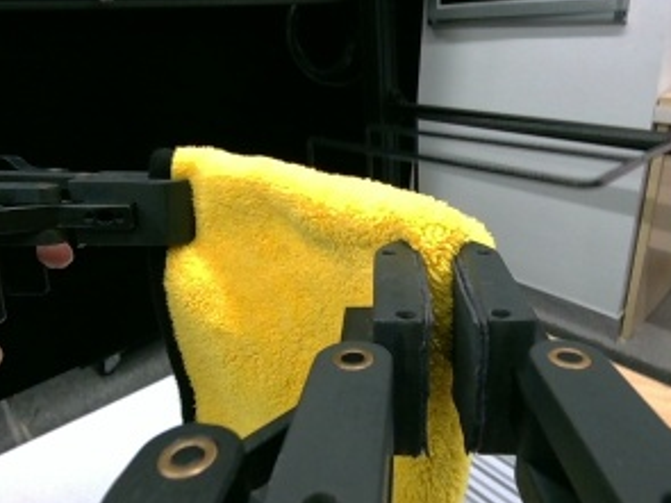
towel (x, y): column 274, row 283
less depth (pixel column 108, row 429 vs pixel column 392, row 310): pixel column 392, row 310
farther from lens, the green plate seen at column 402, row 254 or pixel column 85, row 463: Not in this picture
